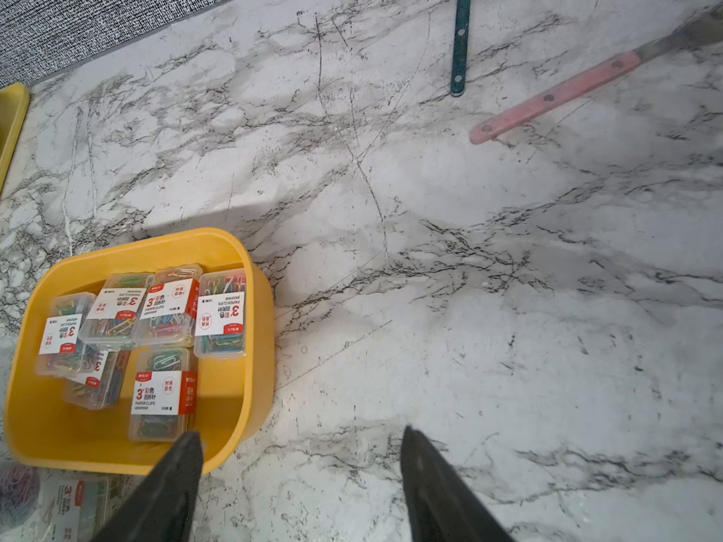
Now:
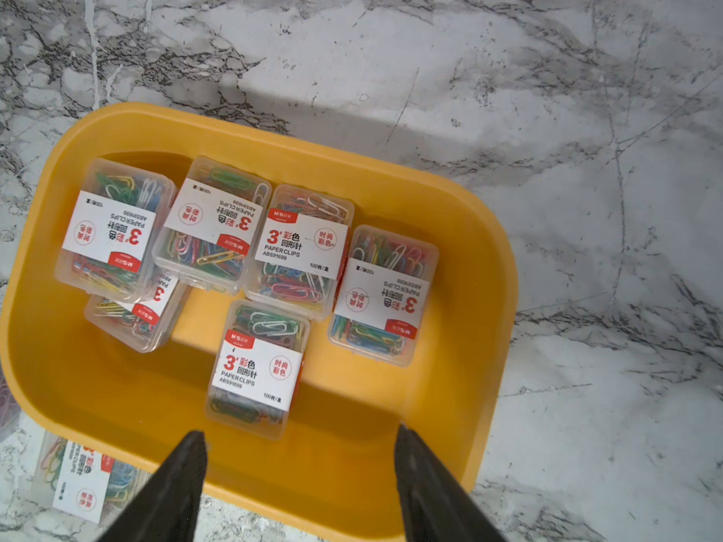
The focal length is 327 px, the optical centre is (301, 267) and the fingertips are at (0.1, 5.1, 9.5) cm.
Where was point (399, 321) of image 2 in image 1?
[230, 324]
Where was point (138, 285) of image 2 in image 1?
[80, 361]
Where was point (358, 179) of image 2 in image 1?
[192, 248]
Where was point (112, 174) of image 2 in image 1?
[64, 302]
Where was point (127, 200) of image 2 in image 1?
[69, 313]
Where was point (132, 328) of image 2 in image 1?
[91, 397]
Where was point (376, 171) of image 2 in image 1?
[192, 236]
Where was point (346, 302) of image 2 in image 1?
[199, 325]
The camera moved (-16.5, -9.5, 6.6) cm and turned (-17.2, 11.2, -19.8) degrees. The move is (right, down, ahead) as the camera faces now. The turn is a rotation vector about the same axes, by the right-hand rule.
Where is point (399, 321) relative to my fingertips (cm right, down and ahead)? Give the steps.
Match in image 1: (230, 324)
Lens distortion: small
Corrected for the turn = (230, 324) rotated by (17.2, -11.2, 19.8) degrees = (160, 186)
Disparity in x = 160 - 399 = -239 px
Pixels from centre = 160 - 301 = -141 px
Depth = (focal length * move right - pixels from centre * move ahead) / disparity = (327 * (-16.5) - (-141) * 6.6) / (-239) = (-5395.5 - (-930.6)) / (-239) = -4464.9 / (-239) = 18.7 cm
Right of the camera ≈ 5.6 cm
Down from the camera ≈ 2.9 cm
Offset = (right, down, depth) - fingertips = (5.6, 2.9, 18.7) - (0.1, 5.1, 9.5) = (5.5, -2.2, 9.2) cm
Would the fingertips close on that exact spot? no
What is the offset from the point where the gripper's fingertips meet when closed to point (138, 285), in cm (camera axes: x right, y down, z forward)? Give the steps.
Match in image 1: (80, 361)
Lens distortion: small
Corrected for the turn = (80, 361) rotated by (17.2, -11.2, 19.8) degrees = (-32, 164)
Disparity in x = -32 - 138 = -170 px
Pixels from centre = -32 - 301 = -333 px
Depth = (focal length * move right - pixels from centre * move ahead) / disparity = (327 * (-16.5) - (-333) * 6.6) / (-170) = (-5395.5 - (-2197.8)) / (-170) = -3197.7 / (-170) = 18.8 cm
Right of the camera = (x - centre x) * depth / focal length = (138 - 301) * 18.8 / 327 = -9.4 cm
Down from the camera = (y - centre y) * depth / focal length = (285 - 267) * 18.8 / 327 = 1.0 cm
Offset = (right, down, depth) - fingertips = (-9.4, 1.0, 18.8) - (0.1, 5.1, 9.5) = (-9.5, -4.1, 9.3) cm
Would the fingertips close on that exact spot? no
